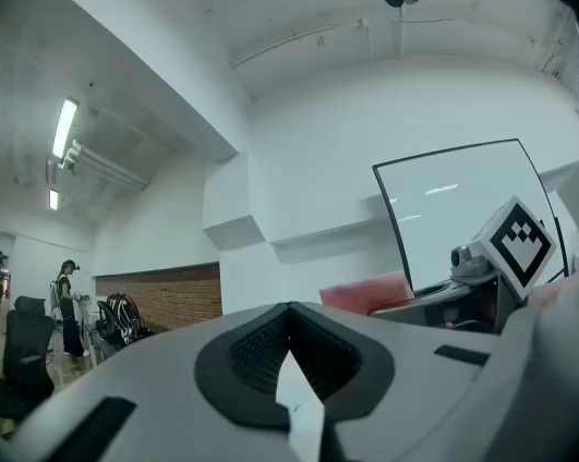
sensor-to-surface at (260,218) distance = 1030 mm
the cloth at (363,295) distance from viewpoint = 159 mm
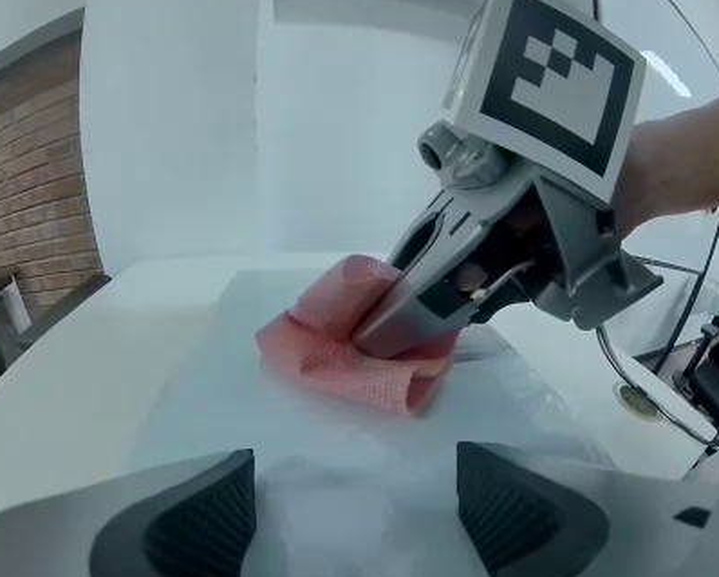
sensor-to-pink waffle cloth at (349,349) distance = 151 mm
the flat pale blue-grey sheet at (228,389) distance from viewpoint = 137 mm
